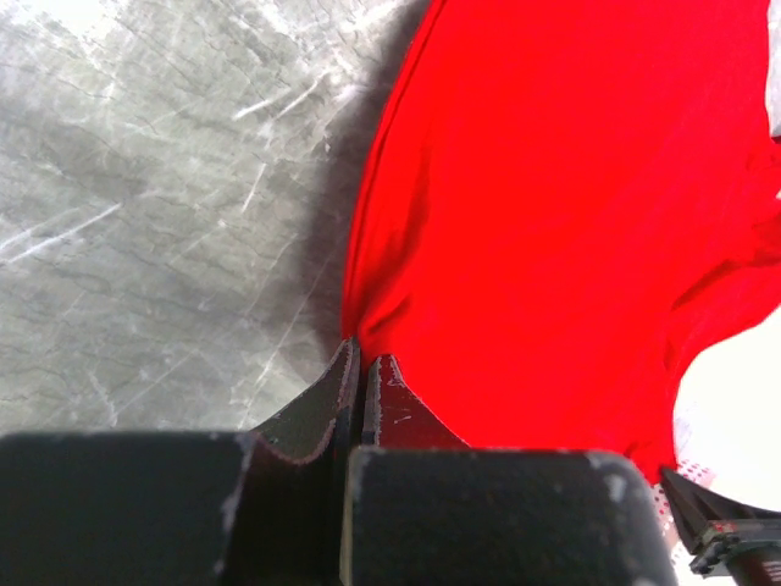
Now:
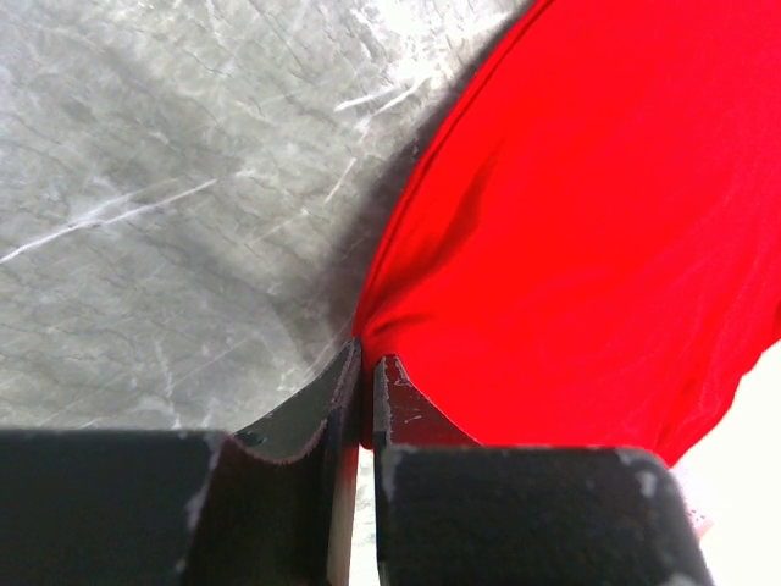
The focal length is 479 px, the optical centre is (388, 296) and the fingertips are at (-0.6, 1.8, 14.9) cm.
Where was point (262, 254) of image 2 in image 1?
[186, 271]
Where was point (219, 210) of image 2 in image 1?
[130, 233]
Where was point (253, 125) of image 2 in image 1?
[149, 144]
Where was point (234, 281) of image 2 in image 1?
[161, 301]
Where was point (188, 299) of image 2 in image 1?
[115, 326]
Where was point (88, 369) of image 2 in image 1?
[21, 409]
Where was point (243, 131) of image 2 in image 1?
[139, 152]
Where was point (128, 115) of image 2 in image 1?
[12, 151]
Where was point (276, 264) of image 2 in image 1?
[202, 279]
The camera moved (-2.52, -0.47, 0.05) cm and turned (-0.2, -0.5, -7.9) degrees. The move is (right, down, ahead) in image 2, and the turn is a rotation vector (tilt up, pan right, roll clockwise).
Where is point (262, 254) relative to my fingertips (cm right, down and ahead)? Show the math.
Match in image 1: (186, 271)
Lens distortion: small
Without the rotation = (186, 271) rotated by (0.2, 0.5, 7.9) degrees = (196, 242)
Disparity in x = 196 - 262 = -66 px
Pixels from centre = 196 - 388 = -192 px
Depth = (focal length · move right - pixels from centre · move ahead) / disparity = (479 · (-2.52) - (-192) · 0.05) / (-66) = (-1207.08 - (-9.6)) / (-66) = -1197.48 / (-66) = 18.1 cm
Right of the camera = (x - centre x) · depth / focal length = (262 - 388) · 18.1 / 479 = -4.8 cm
Down from the camera = (y - centre y) · depth / focal length = (254 - 296) · 18.1 / 479 = -1.6 cm
From the fingertips = (right, down, depth) - fingertips = (-4.8, -1.6, 18.1) - (-0.6, 1.8, 14.9) = (-4.2, -3.4, 3.2) cm
Would closing now pinch that exact spot? no
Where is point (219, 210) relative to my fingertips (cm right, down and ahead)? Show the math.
Match in image 1: (130, 233)
Lens distortion: small
Without the rotation = (130, 233) rotated by (0.2, 0.5, 7.9) degrees = (146, 197)
Disparity in x = 146 - 219 = -73 px
Pixels from centre = 146 - 388 = -242 px
Depth = (focal length · move right - pixels from centre · move ahead) / disparity = (479 · (-2.52) - (-242) · 0.05) / (-73) = (-1207.08 - (-12.1)) / (-73) = -1194.98 / (-73) = 16.4 cm
Right of the camera = (x - centre x) · depth / focal length = (219 - 388) · 16.4 / 479 = -5.8 cm
Down from the camera = (y - centre y) · depth / focal length = (210 - 296) · 16.4 / 479 = -2.9 cm
From the fingertips = (right, down, depth) - fingertips = (-5.8, -2.9, 16.4) - (-0.6, 1.8, 14.9) = (-5.2, -4.7, 1.5) cm
Would closing now pinch that exact spot? no
